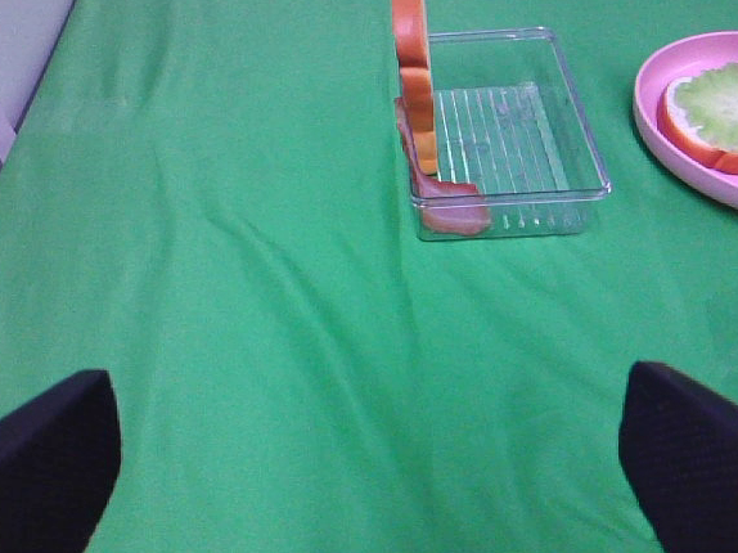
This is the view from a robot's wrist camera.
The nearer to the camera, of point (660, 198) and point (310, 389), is point (310, 389).
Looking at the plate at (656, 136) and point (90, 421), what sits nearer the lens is point (90, 421).
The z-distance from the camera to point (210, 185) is 496 mm.
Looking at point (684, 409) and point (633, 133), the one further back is point (633, 133).
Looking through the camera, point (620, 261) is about 439 mm away.
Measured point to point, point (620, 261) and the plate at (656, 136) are 109 mm apart.
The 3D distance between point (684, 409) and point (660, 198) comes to 414 mm.
